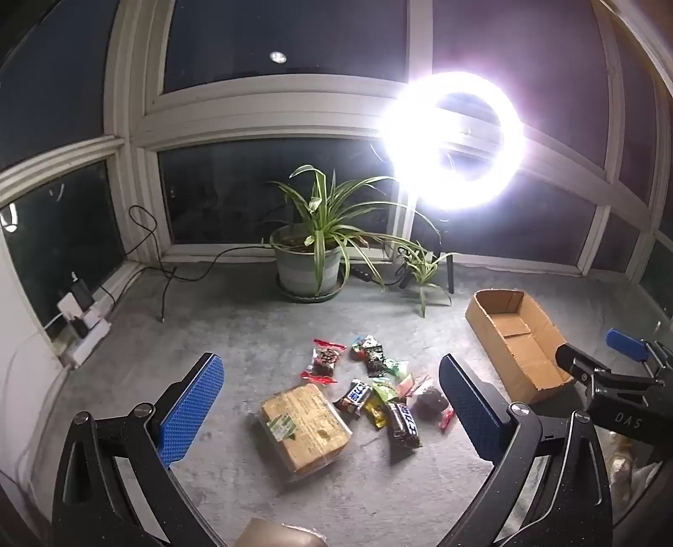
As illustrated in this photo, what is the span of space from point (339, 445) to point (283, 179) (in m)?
0.572

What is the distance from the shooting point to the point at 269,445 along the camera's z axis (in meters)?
0.275

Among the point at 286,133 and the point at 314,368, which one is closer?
the point at 314,368

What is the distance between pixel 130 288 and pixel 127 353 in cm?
24.5

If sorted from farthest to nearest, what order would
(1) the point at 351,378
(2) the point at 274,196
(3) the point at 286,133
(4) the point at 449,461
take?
(2) the point at 274,196, (3) the point at 286,133, (1) the point at 351,378, (4) the point at 449,461

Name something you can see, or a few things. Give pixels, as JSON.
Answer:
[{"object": "window frames", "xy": [134, 139]}]

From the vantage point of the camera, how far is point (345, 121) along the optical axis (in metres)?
0.473

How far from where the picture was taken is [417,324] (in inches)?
19.18

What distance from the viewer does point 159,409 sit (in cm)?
6.5

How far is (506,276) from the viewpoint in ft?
2.194

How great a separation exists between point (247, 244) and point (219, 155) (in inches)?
10.12

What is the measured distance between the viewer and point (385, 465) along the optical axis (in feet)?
0.845

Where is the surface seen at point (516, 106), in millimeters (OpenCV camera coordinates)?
(477, -447, 427)

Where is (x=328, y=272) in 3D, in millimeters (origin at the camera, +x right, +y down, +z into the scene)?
(-7, -13, 510)

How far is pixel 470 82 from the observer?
30.0 cm

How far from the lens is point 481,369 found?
0.385 meters

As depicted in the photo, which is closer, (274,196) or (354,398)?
(354,398)

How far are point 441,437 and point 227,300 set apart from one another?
0.472 meters
